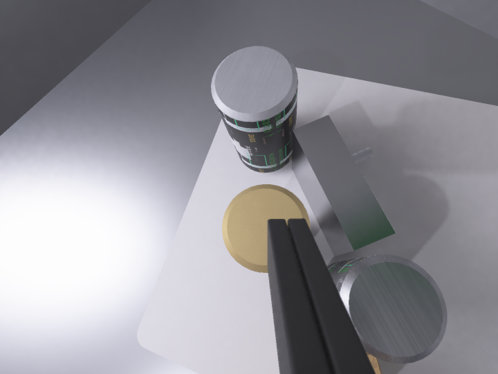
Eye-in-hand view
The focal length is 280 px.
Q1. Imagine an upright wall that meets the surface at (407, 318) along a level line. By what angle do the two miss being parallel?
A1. Approx. 90 deg.

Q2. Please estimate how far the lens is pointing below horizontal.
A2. Approx. 72 deg.

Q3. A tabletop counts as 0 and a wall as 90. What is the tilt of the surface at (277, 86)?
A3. Approx. 0 deg.

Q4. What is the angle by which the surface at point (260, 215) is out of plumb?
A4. Approx. 90 deg.

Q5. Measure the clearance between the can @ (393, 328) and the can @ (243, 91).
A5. Approx. 0.111 metres.

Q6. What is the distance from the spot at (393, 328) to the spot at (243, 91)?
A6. Approx. 0.173 metres.

